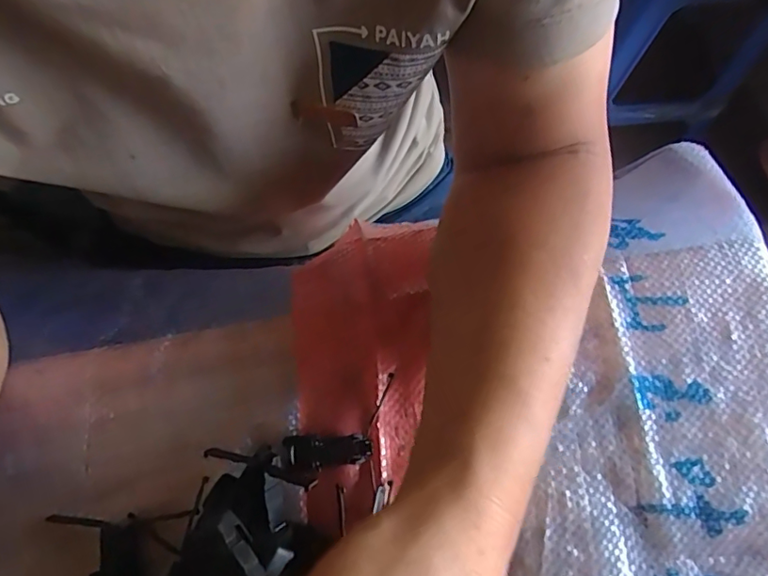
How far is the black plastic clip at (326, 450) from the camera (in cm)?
29.0
